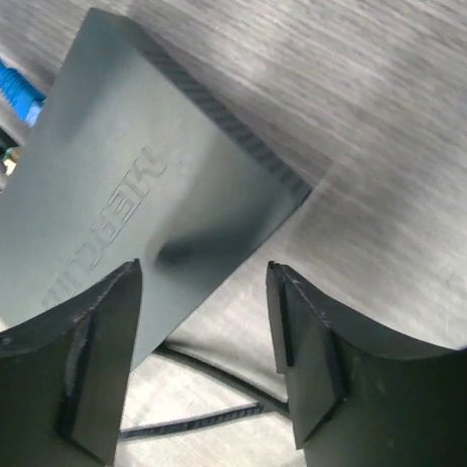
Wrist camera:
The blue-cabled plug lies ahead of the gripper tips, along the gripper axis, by 0.069m.
